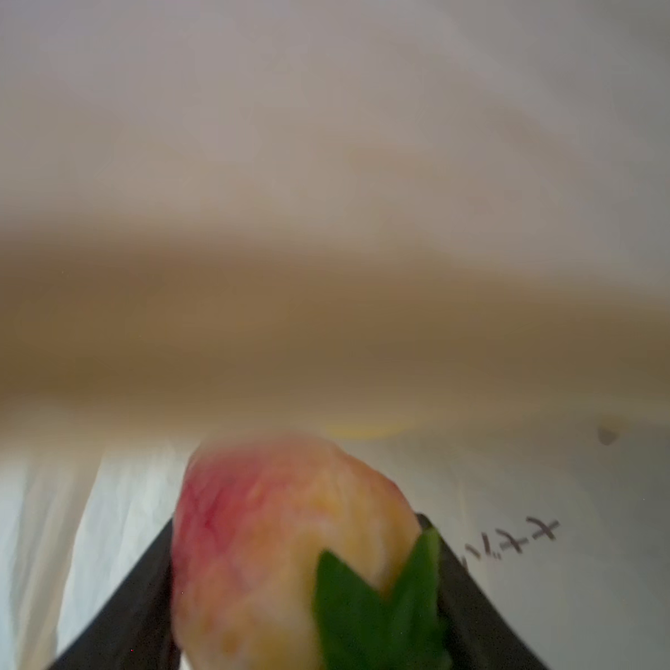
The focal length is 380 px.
From fingertips to the red fruit near (258, 539), what's the distance?
(A) 0.03 m (B) 0.07 m
A
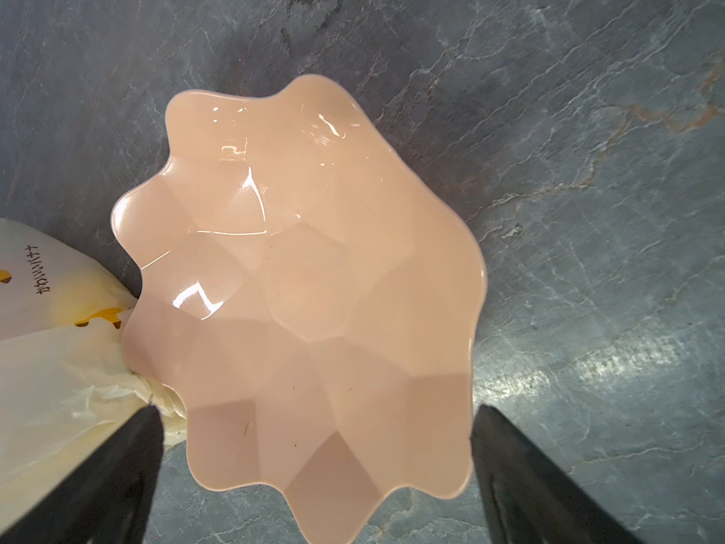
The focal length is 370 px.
From fingertips to the plate near (297, 272), what's the distance?
(A) 0.31 m (B) 0.05 m (C) 0.17 m (D) 0.09 m
C
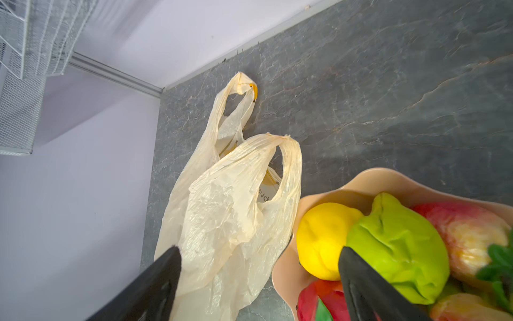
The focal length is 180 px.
From fingertips to the yellow lemon, what's the distance?
(A) 0.12 m (B) 0.05 m
A
